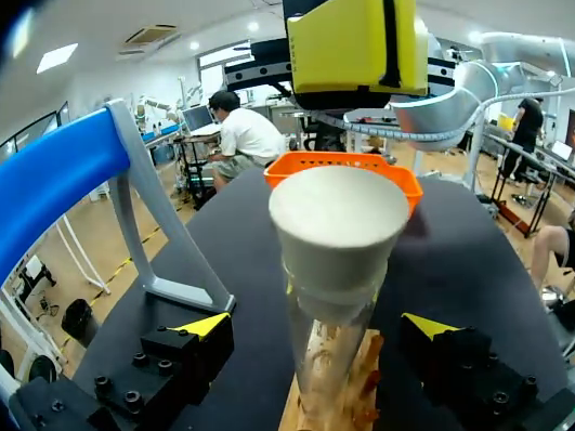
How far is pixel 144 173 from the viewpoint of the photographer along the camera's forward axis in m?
0.19

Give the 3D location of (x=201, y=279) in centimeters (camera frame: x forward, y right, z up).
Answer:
(24.3, -9.9, -7.1)

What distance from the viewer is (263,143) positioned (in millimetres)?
1677

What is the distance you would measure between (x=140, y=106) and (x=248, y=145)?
1.56 m

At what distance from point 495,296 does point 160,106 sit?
292.3 centimetres

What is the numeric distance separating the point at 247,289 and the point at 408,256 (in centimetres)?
24.8

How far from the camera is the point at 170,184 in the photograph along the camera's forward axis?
304.5 cm

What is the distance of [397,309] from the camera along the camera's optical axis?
0.796 feet

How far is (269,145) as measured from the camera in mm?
1697

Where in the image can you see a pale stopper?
(339, 227)

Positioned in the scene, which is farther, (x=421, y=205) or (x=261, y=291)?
(x=421, y=205)

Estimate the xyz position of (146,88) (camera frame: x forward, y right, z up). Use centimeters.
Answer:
(375.6, -314.5, 280.3)

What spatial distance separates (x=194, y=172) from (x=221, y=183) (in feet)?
2.37

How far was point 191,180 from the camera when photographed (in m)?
2.13

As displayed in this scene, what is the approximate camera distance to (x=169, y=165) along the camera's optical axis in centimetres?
394.5

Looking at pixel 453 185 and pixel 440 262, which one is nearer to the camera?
pixel 440 262

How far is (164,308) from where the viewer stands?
0.922ft

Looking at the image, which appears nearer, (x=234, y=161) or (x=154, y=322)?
(x=154, y=322)
